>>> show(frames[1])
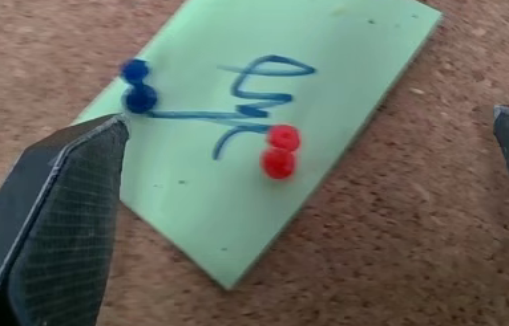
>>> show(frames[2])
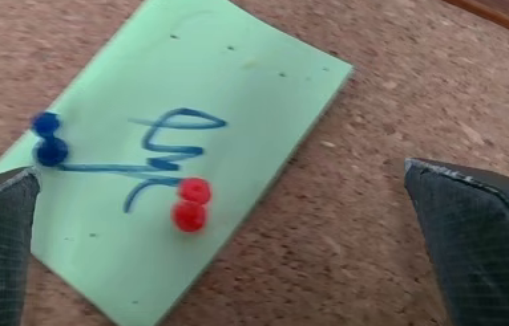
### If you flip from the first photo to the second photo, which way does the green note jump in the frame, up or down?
down

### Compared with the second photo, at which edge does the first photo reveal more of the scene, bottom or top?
bottom

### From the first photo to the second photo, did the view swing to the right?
yes

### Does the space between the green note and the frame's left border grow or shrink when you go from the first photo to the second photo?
shrink

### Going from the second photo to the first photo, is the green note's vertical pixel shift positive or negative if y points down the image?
negative

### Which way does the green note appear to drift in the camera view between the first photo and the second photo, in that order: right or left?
left

